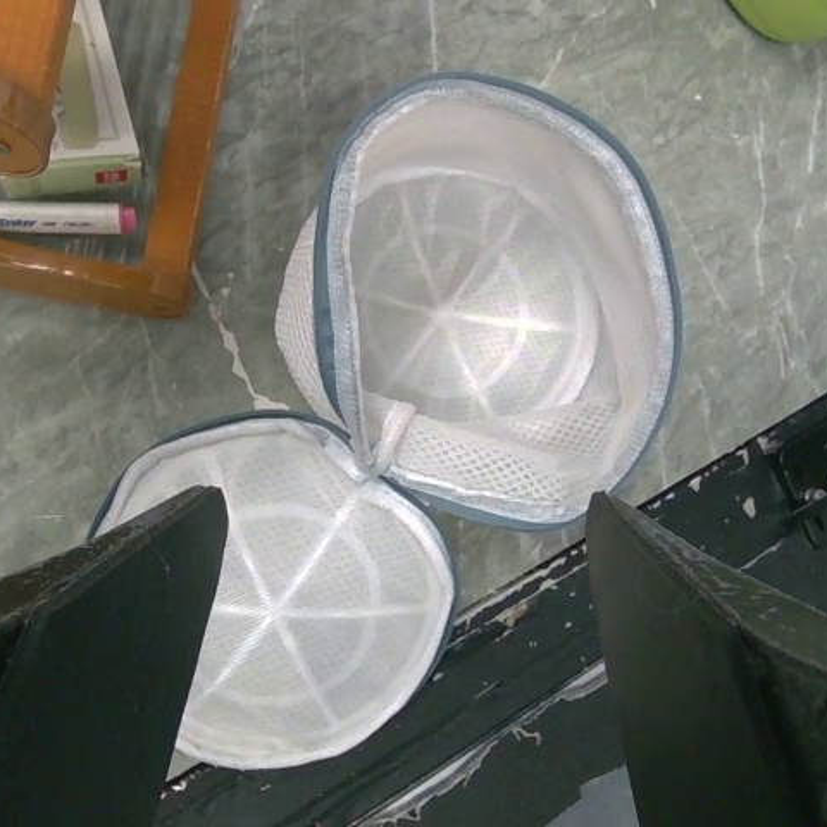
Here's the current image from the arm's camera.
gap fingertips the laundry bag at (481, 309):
26 cm
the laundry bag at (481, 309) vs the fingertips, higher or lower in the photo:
higher
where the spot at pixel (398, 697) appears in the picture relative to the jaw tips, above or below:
below
